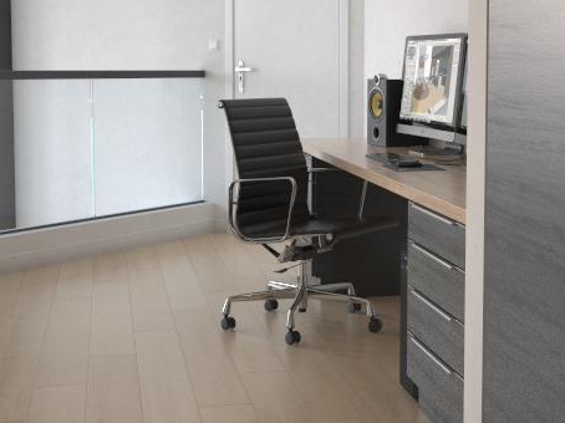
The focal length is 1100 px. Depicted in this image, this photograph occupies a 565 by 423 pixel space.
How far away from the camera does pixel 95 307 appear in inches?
210

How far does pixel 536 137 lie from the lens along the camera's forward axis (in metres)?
2.48

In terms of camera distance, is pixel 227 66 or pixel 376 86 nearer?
pixel 376 86

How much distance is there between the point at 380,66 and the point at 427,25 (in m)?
1.00

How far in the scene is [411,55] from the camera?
5.13 meters

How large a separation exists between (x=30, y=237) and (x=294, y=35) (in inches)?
81.3

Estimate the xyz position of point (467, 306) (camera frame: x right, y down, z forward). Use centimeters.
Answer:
(51, 26, 301)

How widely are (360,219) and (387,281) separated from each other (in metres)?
0.78

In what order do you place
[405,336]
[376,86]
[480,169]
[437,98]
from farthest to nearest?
[376,86], [437,98], [405,336], [480,169]

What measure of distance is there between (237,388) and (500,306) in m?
1.48

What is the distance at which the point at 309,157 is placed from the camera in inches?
213

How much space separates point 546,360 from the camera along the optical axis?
8.08ft

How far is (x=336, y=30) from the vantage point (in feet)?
22.6

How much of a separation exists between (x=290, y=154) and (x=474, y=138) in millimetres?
2179

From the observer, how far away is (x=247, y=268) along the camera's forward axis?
6.30 m

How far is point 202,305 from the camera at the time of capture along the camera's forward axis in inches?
211

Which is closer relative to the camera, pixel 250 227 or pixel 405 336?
pixel 405 336

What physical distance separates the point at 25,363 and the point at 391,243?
1.89 meters

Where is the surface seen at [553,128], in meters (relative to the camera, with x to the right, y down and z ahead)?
(0.60, -0.18, 2.38)

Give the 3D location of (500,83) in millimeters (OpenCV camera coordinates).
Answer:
(543, -318, 2703)

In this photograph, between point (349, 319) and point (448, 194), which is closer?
point (448, 194)

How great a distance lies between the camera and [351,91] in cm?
687

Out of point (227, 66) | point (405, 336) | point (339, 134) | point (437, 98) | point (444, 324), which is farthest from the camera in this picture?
point (227, 66)
